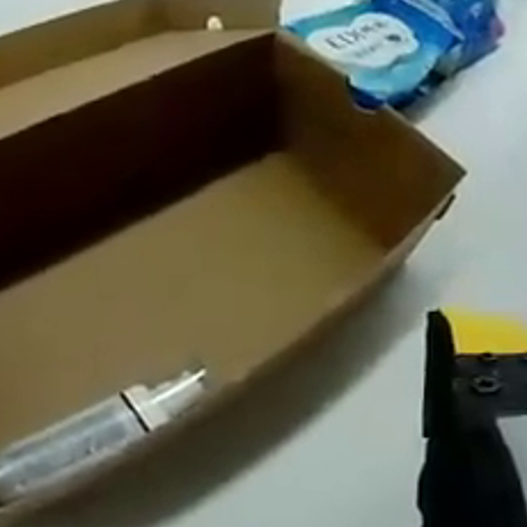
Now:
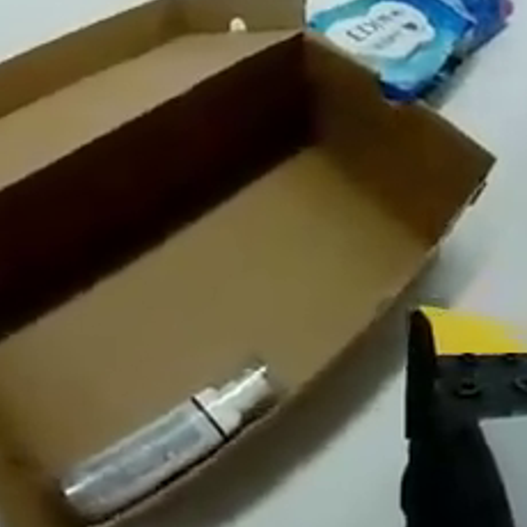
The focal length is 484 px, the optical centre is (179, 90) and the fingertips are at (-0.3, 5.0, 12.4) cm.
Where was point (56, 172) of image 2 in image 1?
[3, 153]
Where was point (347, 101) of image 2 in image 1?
[318, 107]
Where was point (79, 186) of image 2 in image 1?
[29, 171]
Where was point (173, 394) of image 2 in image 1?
[106, 385]
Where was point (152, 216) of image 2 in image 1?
[105, 207]
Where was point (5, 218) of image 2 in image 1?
out of view
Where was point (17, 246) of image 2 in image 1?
out of view
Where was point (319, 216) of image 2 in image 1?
[282, 220]
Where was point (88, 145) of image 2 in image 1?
[36, 126]
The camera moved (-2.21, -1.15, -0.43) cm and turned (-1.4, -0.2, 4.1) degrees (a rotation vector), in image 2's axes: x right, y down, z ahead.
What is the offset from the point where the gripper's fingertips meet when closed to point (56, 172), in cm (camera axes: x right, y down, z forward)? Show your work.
Same point in image 1: (3, 153)
Lens distortion: too large to triangulate
Estimated depth ≈ 23.7 cm
Right of the camera ≈ -6.2 cm
Down from the camera ≈ 4.2 cm
Offset = (right, down, depth) - fingertips = (-6.2, 4.2, 23.7) - (-0.3, 5.0, 12.4) = (-5.9, -0.8, 11.3) cm
Would closing now pinch that exact spot? no
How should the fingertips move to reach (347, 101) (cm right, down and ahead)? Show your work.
Same point in image 1: (318, 107)
Lens distortion: too large to triangulate
Estimated depth ≈ 30.3 cm
Right of the camera ≈ 11.0 cm
Down from the camera ≈ 0.7 cm
Offset = (right, down, depth) - fingertips = (11.0, 0.7, 30.3) - (-0.3, 5.0, 12.4) = (11.3, -4.3, 17.9) cm
Would closing now pinch that exact spot? no
